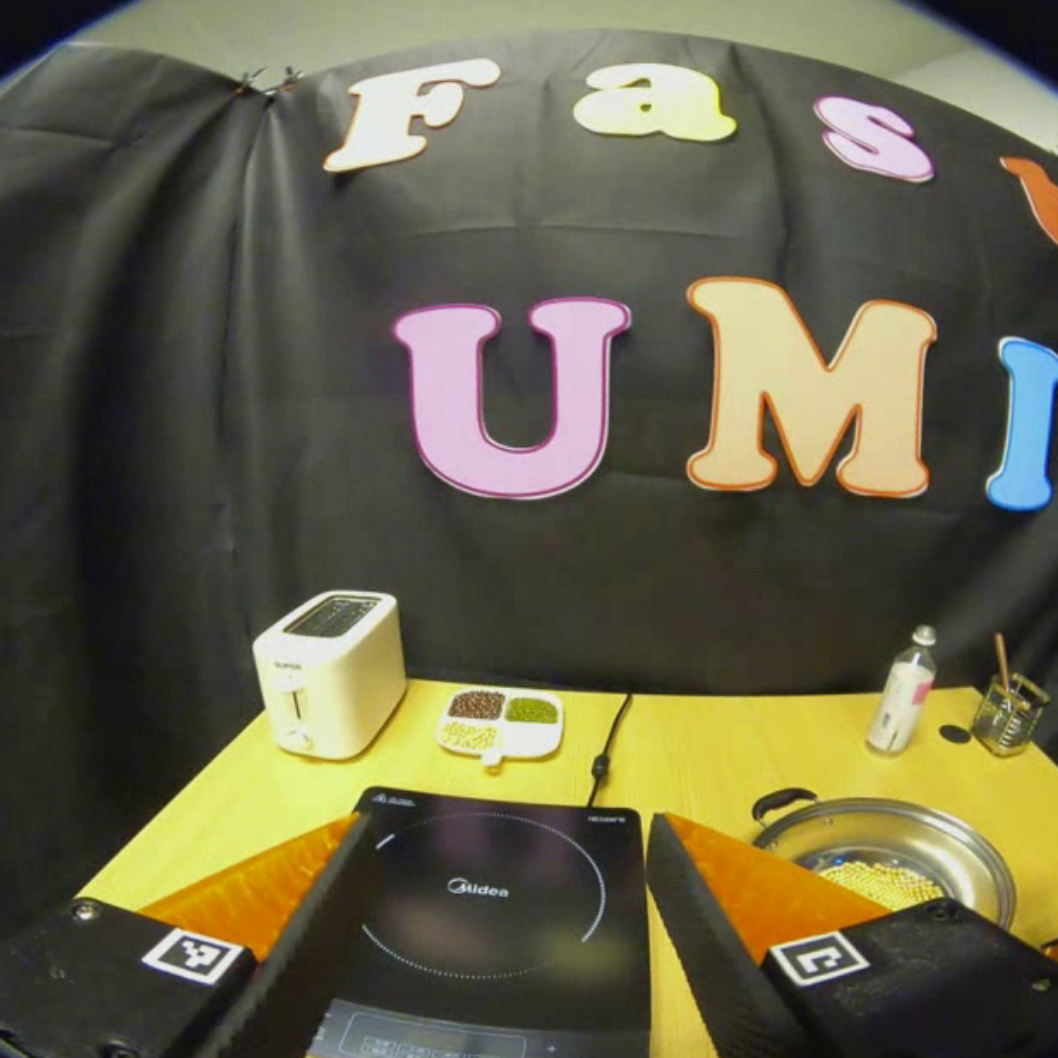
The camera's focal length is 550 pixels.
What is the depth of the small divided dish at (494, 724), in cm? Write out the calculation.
True size ≈ 15.5 cm
Edges: (440, 722), (561, 731)
Size in pixels = √((561 − 440)² + (731 − 722)²) = 121 px
Depth = focal length × true size / size in pixels = 550 × 15.5 / 121 = 70.5 cm
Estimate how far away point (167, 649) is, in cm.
73.1
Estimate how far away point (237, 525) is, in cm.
78.6
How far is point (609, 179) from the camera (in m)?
0.543
